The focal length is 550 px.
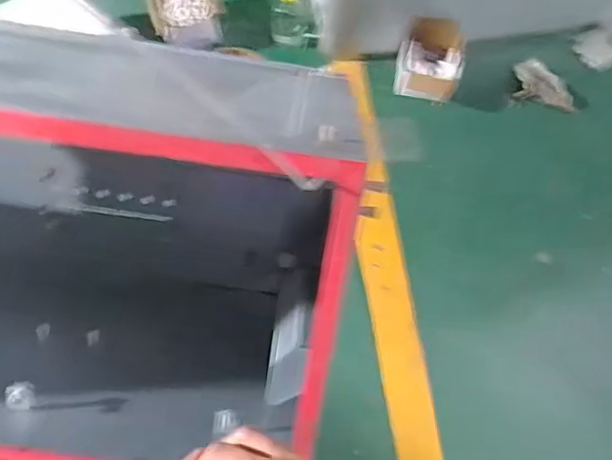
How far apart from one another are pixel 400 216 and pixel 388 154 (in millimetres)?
177

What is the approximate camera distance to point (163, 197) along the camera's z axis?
0.703 meters

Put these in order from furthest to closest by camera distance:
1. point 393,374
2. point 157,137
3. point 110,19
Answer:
point 110,19 → point 393,374 → point 157,137

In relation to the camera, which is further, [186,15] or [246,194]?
[186,15]

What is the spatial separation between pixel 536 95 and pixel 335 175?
4.263 ft

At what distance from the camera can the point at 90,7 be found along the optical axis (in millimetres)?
1409

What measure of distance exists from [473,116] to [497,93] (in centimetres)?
14.7

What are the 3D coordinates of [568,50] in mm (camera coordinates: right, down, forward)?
(745, -509, 1564)

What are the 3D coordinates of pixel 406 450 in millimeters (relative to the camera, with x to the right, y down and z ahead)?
(225, 494, 1240)

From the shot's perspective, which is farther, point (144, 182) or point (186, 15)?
point (186, 15)

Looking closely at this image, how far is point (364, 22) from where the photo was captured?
1417 mm

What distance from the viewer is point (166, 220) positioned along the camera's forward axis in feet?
2.336

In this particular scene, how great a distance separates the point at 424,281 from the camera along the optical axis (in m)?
1.326

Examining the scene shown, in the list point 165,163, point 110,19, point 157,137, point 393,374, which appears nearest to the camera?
point 157,137

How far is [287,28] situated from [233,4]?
208 mm

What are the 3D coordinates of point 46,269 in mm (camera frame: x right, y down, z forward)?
(-345, 53, 741)

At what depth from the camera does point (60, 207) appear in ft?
2.282

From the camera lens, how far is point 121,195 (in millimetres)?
697

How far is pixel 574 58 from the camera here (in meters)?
1.565

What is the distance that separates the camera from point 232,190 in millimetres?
702

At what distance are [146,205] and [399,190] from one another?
0.835m

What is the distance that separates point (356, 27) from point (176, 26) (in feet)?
1.488

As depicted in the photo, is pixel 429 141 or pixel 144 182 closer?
pixel 144 182
